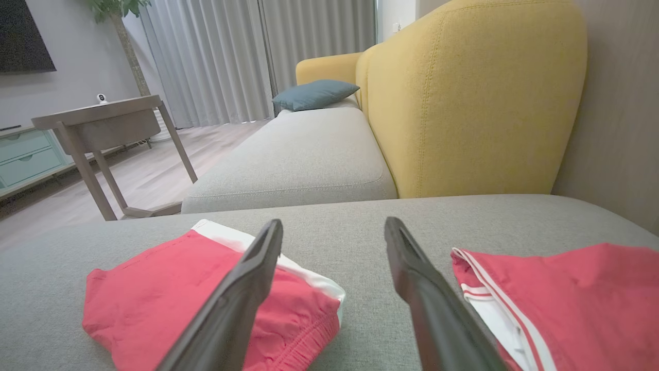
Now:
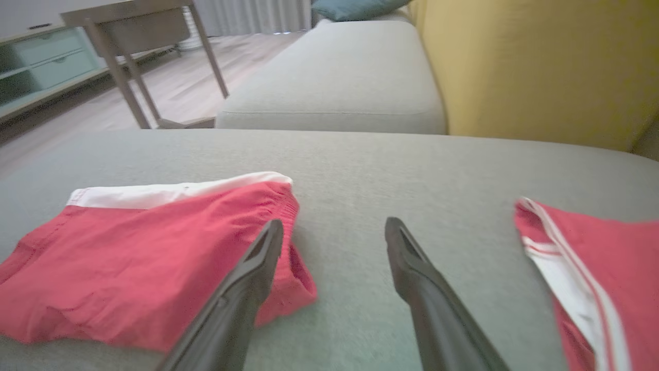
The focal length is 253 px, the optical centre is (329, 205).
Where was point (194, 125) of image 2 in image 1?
[161, 211]
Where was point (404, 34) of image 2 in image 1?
[353, 117]
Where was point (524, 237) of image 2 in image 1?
[461, 283]
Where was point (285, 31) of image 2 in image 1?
[251, 120]
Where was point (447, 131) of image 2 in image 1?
[397, 194]
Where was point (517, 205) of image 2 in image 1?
[452, 255]
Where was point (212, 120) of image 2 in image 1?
[179, 205]
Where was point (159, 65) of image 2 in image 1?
[128, 157]
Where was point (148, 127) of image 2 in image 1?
[114, 217]
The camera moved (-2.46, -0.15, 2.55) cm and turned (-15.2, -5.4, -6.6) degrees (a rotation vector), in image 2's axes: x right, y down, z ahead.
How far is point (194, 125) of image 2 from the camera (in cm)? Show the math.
Same point in image 1: (161, 211)
Lens distortion: small
With the camera's turn undone = (161, 211) rotated by (15.2, 5.4, 6.6) degrees = (192, 126)
Disparity in x = 192 - 194 = -2 px, too small to triangulate
Estimated depth: about 128.3 cm
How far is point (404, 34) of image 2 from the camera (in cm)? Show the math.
Same point in image 1: (353, 117)
Lens distortion: small
With the camera's turn undone = (353, 117) rotated by (15.2, 5.4, 6.6) degrees = (399, 35)
Disparity in x = 399 - 404 = -5 px, too small to triangulate
Estimated depth: about 102.8 cm
